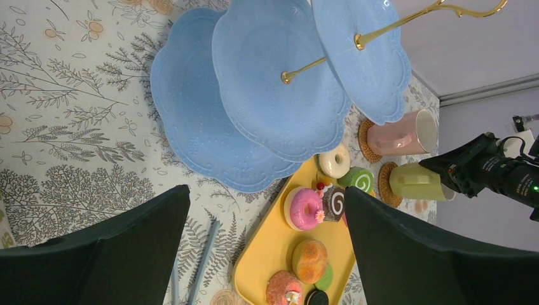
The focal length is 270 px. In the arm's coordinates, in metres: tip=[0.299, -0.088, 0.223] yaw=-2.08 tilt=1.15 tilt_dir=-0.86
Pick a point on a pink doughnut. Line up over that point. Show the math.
Pink doughnut: at (304, 200)
Spot straight below the gripper: (157, 193)
Error right in the picture ~ 0.205 m
Error up in the picture ~ -0.008 m
Picture right, in the arm's axes = (cos(yaw), sin(yaw)) = (cos(-2.08), sin(-2.08)) = (-0.487, -0.873)
Picture up, in the arm's axes = (-sin(yaw), cos(yaw)) = (0.873, -0.487)
Move = error right * picture right + error up * picture up = 0.205 * (-0.487, -0.873) + (-0.008) * (0.873, -0.487) = (-0.107, -0.175) m
New position = tip + move = (0.299, -0.088) + (-0.107, -0.175) = (0.192, -0.263) m
Distance to move = sqrt((-0.107)**2 + (-0.175)**2) = 0.205 m
Lined up to begin with (within 0.02 m)? 0.205 >= 0.02, so no
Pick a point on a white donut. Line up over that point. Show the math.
White donut: at (334, 160)
Spot straight below the gripper: (157, 193)
Error right in the picture ~ 0.279 m
Error up in the picture ~ 0.060 m
Picture right, in the arm's axes = (cos(yaw), sin(yaw)) = (cos(-2.08), sin(-2.08)) = (-0.487, -0.873)
Picture up, in the arm's axes = (-sin(yaw), cos(yaw)) = (0.873, -0.487)
Move = error right * picture right + error up * picture up = 0.279 * (-0.487, -0.873) + 0.060 * (0.873, -0.487) = (-0.083, -0.273) m
New position = tip + move = (0.299, -0.088) + (-0.083, -0.273) = (0.216, -0.361) m
Distance to move = sqrt((-0.083)**2 + (-0.273)**2) = 0.285 m
Lined up to begin with (within 0.02 m)? 0.285 >= 0.02, so no
